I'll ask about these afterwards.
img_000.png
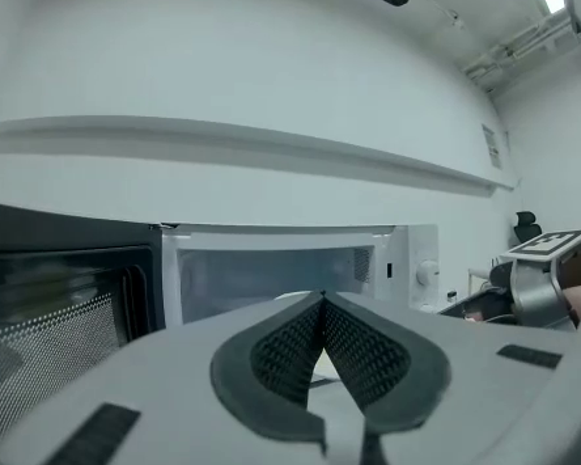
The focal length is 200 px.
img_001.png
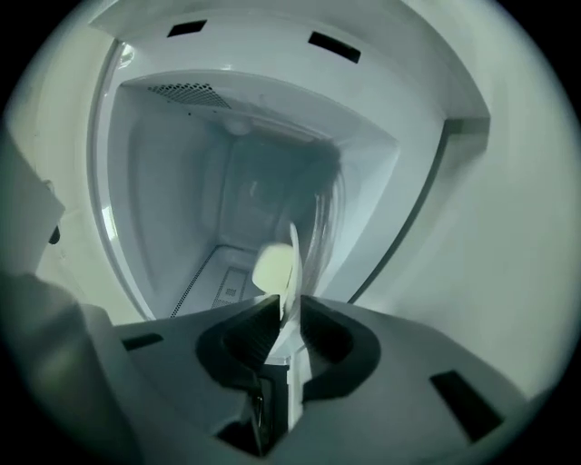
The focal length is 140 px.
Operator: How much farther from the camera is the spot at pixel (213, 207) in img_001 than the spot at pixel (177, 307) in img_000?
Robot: 5.3 centimetres
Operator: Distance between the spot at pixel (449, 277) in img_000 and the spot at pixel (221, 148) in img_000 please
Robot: approximately 188.8 centimetres
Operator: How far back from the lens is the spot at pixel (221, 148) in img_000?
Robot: approximately 92.1 centimetres
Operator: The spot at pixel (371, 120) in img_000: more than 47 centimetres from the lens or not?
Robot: yes
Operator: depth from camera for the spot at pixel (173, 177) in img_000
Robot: approximately 87.0 centimetres
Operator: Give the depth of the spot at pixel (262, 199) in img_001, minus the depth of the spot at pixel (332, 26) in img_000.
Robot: -59.3 centimetres
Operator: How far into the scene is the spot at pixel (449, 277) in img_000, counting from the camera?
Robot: approximately 133.2 centimetres
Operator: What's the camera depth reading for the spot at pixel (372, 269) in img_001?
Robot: approximately 9.0 centimetres
